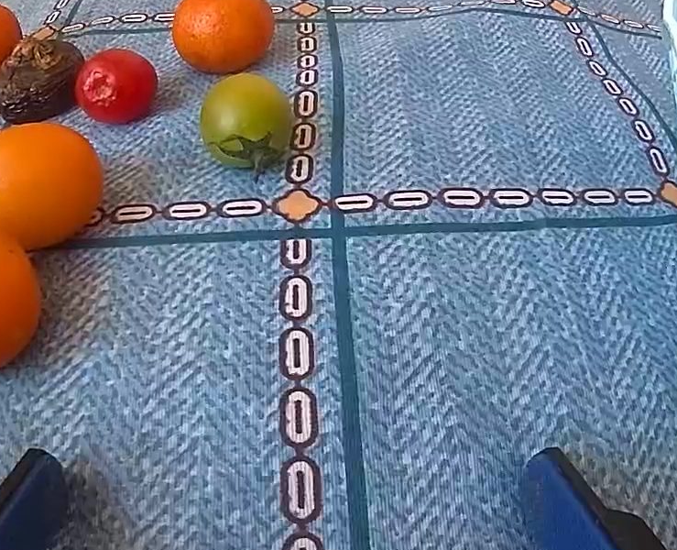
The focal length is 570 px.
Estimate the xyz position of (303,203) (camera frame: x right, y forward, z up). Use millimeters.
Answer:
(-10, 160, 20)

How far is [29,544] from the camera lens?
0.08 m

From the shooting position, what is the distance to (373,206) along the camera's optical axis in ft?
0.52

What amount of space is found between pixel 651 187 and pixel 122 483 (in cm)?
18.0

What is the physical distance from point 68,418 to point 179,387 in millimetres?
27

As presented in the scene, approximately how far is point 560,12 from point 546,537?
24.3 cm

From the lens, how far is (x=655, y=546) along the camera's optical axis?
71 millimetres

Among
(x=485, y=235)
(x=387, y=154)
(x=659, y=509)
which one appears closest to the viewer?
(x=659, y=509)

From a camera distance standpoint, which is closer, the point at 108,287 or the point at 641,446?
the point at 641,446

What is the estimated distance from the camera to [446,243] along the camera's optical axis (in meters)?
0.15

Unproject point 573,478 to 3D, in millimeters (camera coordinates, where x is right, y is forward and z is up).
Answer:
(44, 93, -37)

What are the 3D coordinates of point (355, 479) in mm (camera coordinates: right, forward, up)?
(4, 110, -42)

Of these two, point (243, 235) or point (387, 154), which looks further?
point (387, 154)

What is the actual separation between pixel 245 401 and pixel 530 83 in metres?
0.17

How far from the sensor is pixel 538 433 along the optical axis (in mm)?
117

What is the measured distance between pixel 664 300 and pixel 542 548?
8.1cm

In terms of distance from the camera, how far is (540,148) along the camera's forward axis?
0.586ft

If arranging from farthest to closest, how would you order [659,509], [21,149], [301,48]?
[301,48] → [21,149] → [659,509]

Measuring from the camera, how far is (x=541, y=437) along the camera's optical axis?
117 mm

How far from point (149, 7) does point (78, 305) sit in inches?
6.80

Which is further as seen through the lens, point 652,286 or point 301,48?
point 301,48

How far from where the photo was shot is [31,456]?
0.09 meters

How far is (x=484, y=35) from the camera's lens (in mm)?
223
